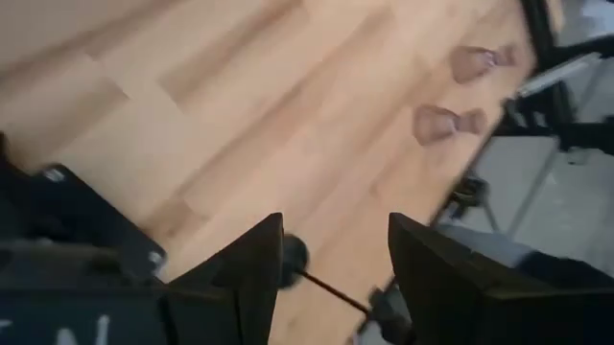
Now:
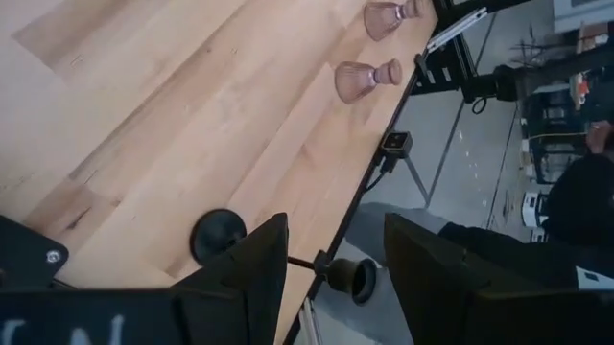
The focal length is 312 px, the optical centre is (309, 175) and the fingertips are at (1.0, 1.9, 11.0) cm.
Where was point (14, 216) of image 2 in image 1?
[134, 220]
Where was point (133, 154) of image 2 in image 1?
[224, 179]
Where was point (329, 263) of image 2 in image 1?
[390, 316]
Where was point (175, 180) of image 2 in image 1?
[254, 205]
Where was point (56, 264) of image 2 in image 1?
[157, 265]
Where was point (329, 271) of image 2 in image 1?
[385, 322]
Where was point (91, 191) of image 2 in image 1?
[188, 206]
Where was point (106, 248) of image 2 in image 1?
[196, 257]
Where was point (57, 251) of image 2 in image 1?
[158, 253]
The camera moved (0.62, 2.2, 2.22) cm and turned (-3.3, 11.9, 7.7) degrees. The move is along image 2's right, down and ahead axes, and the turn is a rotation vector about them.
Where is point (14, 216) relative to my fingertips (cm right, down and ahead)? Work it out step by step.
In image 1: (134, 220)
Lens distortion: small
With the camera's turn undone = (134, 220) rotated by (3.3, -11.9, -7.7) degrees = (47, 238)
Disparity in x = 47 - 14 = 33 px
Pixels from centre = 47 - 309 = -262 px
Depth = (focal length * move right - pixels from centre * move ahead) / disparity = (312 * 0.62 - (-262) * 2.22) / 33 = (193.44 - (-581.64)) / 33 = 775.08 / 33 = 23.5 cm
Right of the camera: about -22.5 cm
Down from the camera: about 3.1 cm
Offset = (right, down, depth) - fingertips = (-22.5, 3.1, 23.5) - (1.0, 1.9, 11.0) = (-23.5, 1.2, 12.5) cm
Between the fingers? no
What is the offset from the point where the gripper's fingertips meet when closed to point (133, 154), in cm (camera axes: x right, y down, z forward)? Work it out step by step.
In image 1: (224, 179)
Lens distortion: small
With the camera's turn undone = (224, 179) rotated by (3.3, -11.9, -7.7) degrees = (149, 178)
Disparity in y = 178 - 154 = 24 px
Pixels from centre = 178 - 175 = 3 px
Depth = (focal length * move down - pixels from centre * move ahead) / disparity = (312 * 2.2 - 3 * 2.22) / 24 = (686.4 - 6.66) / 24 = 679.74 / 24 = 28.3 cm
Right of the camera = (x - centre x) * depth / focal length = (133 - 309) * 28.3 / 312 = -16.0 cm
Down from the camera = (y - centre y) * depth / focal length = (154 - 175) * 28.3 / 312 = -1.9 cm
Offset = (right, down, depth) - fingertips = (-16.0, -1.9, 28.3) - (1.0, 1.9, 11.0) = (-17.0, -3.8, 17.3) cm
Between the fingers? no
